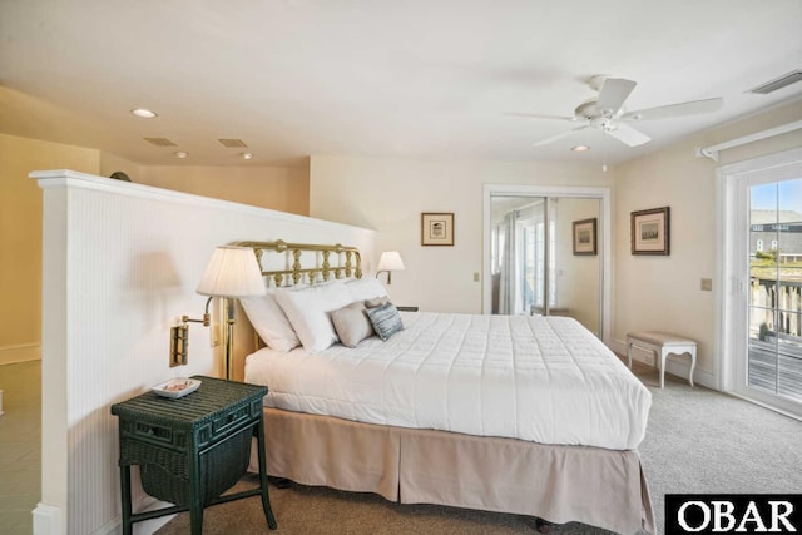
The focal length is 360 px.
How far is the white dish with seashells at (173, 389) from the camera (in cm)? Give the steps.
Edge pixels: (157, 395), (201, 381)
Physical span: about 21.9 cm
Apparent span = sqrt((201 - 157)^2 + (395 - 381)^2) = 46 px
Distance from the camera = focal length * physical span / apparent span = 360 * 21.9 / 46 = 171.4 cm
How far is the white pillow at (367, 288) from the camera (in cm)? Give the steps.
Edge pixels: (349, 291), (384, 286)
Physical span: about 32.7 cm
Apparent span = sqrt((384 - 349)^2 + (291 - 286)^2) = 35 px
Distance from the camera = focal length * physical span / apparent span = 360 * 32.7 / 35 = 336.3 cm
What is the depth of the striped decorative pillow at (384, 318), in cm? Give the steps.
Edge pixels: (371, 306), (386, 340)
Physical span: about 28.0 cm
Apparent span = sqrt((386 - 371)^2 + (340 - 306)^2) = 37 px
Distance from the camera = focal length * physical span / apparent span = 360 * 28.0 / 37 = 272.4 cm
